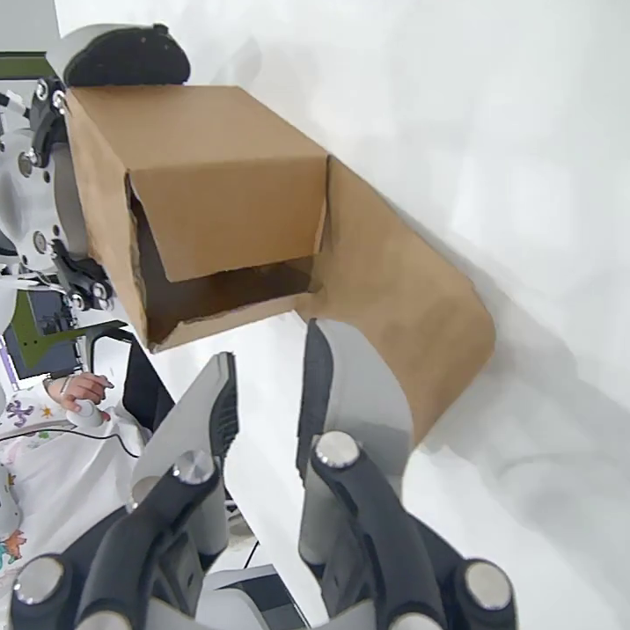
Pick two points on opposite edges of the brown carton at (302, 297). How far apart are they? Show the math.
Physical size ≈ 18.7 cm
Endpoints: (68, 119), (446, 407)
Size in the image = sqrt((446 - 68)^2 + (407 - 119)^2) = 475 px
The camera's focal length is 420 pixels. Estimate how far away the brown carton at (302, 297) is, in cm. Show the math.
Depth = focal length * physical size / size in the image = 420 * 18.7 / 475 = 16.5 cm
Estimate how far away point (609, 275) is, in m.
0.093
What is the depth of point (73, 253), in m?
0.214
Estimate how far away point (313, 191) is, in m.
0.168
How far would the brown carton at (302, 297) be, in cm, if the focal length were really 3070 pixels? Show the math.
Depth = focal length * physical size / size in the image = 3070 * 18.7 / 475 = 120.9 cm
